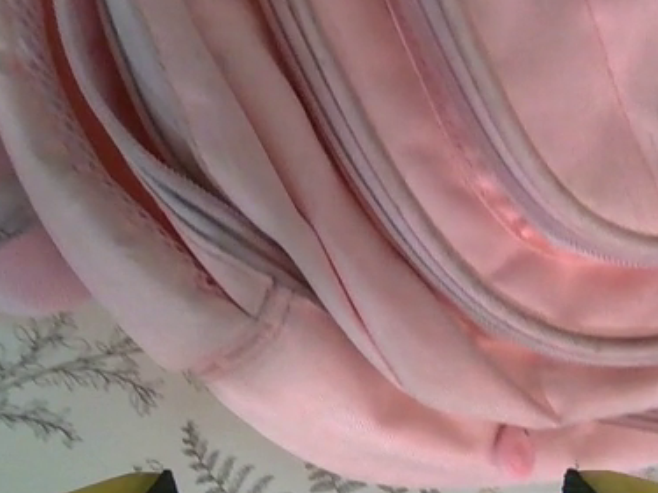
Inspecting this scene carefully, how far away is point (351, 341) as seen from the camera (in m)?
0.172

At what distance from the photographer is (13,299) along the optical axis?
19.6 cm

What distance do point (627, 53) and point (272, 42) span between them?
0.086 metres

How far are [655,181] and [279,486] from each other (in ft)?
0.489

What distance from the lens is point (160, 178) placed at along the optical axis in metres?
0.155

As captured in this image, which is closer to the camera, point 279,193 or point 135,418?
point 279,193

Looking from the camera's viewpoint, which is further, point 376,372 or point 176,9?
point 376,372

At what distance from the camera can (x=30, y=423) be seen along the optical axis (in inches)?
7.70

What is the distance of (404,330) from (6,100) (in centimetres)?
10.9

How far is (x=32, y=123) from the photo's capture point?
0.163m

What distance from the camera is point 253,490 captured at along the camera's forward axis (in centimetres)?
22.2

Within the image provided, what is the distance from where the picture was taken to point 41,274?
20.0 cm

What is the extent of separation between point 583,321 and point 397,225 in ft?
0.186

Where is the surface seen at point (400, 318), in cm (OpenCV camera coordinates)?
(1.8, 1.8, 16.9)

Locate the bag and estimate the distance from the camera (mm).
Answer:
[493, 95], 154 mm

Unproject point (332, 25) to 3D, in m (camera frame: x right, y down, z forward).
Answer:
(0.001, -0.054, 0.168)

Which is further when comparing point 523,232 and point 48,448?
point 48,448

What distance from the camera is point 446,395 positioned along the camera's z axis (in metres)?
0.173
